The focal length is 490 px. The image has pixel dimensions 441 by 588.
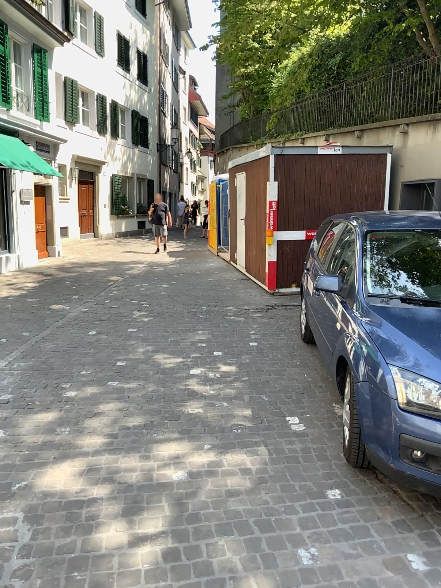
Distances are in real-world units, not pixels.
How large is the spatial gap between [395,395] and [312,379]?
2.01 metres

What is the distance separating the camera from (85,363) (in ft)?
15.9

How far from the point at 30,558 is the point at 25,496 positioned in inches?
20.0

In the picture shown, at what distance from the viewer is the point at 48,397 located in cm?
399

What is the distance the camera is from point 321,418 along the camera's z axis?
11.7 feet

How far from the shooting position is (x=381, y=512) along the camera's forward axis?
8.10ft

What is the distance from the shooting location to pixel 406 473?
235cm

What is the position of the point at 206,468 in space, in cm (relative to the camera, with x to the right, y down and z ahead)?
(-9, 103, 287)

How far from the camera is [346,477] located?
277 centimetres

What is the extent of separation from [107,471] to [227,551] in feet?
3.12

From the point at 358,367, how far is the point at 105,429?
5.97 ft

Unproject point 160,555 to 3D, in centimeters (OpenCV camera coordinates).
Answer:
(-27, 117, 217)

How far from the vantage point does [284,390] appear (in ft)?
13.4

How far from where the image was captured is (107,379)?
14.5ft

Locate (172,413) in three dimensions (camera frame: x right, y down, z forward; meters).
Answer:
(-0.37, 0.91, 3.66)

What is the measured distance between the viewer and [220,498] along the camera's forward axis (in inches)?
102

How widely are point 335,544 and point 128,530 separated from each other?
3.19ft
